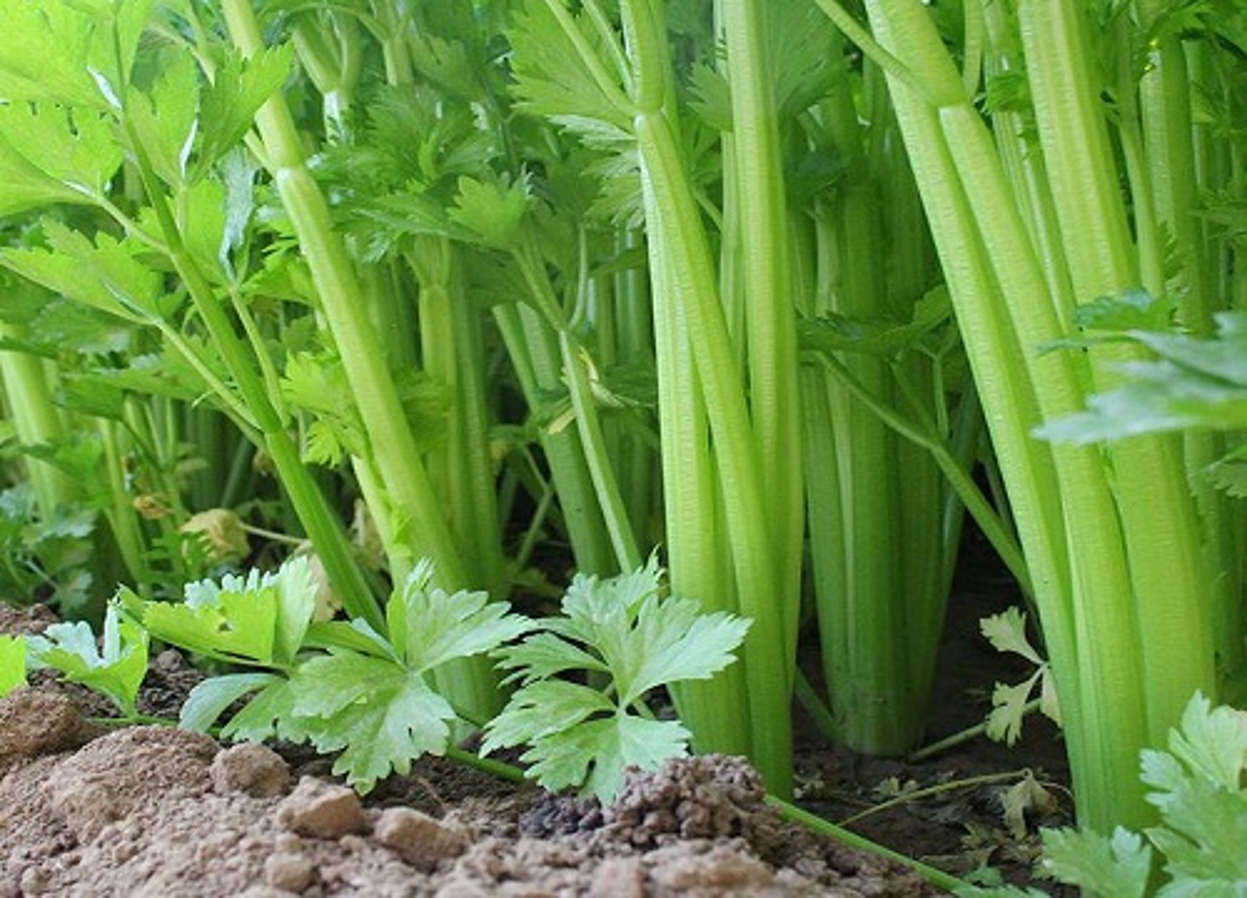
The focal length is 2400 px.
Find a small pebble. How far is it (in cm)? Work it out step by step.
Location: (417, 836)
Endpoints: (377, 824), (462, 851)
Size in pixels = √((462 − 377)² + (851 − 824)²) = 89 px
Actual size ≈ 3.1 cm
Depth = focal length × actual size / size in pixels = 2400 × 3.1 / 89 = 83.6 cm
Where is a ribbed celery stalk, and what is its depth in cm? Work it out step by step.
Location: (874, 442)
Endpoints: (839, 43), (884, 752)
Size in pixels = √((884 − 839)² + (752 − 43)²) = 710 px
Actual size ≈ 33.1 cm
Depth = focal length × actual size / size in pixels = 2400 × 33.1 / 710 = 111.9 cm
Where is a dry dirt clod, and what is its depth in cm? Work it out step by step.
Location: (128, 777)
Endpoints: (51, 804), (215, 744)
Size in pixels = √((215 − 51)² + (804 − 744)²) = 175 px
Actual size ≈ 6.8 cm
Depth = focal length × actual size / size in pixels = 2400 × 6.8 / 175 = 93.3 cm
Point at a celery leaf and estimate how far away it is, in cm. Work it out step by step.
Location: (632, 669)
Endpoints: (524, 759), (694, 602)
Size in pixels = √((694 − 524)² + (759 − 602)²) = 231 px
Actual size ≈ 9.0 cm
Depth = focal length × actual size / size in pixels = 2400 × 9.0 / 231 = 93.5 cm
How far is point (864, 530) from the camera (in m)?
1.11
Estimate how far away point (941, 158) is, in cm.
90.0
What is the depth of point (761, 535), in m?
0.98
